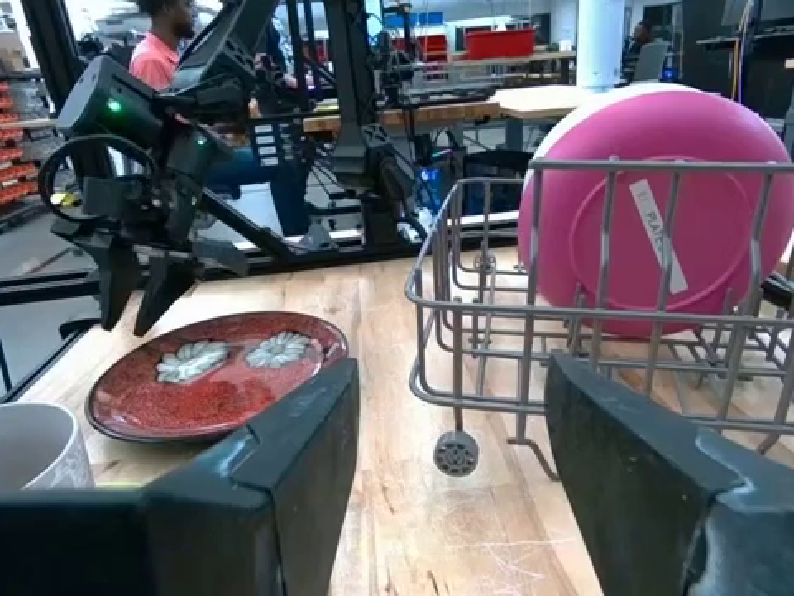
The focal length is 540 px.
### Suppose the picture is rotated 360 degrees. Which side of the gripper would the mug then be on, right or left?
Left.

### Suppose the planner mirrors the frame horizontally. Which side, right or left, holds the mug?
Right.

